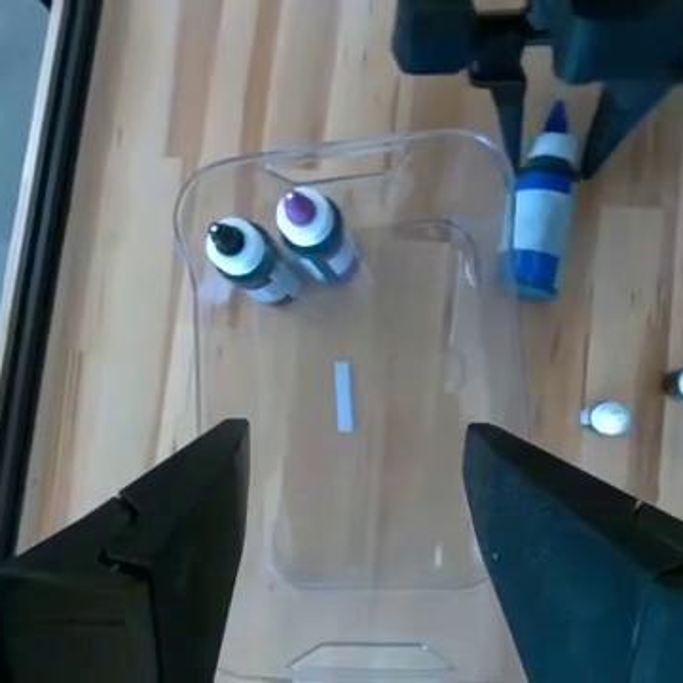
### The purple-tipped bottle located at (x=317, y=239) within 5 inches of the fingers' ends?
No

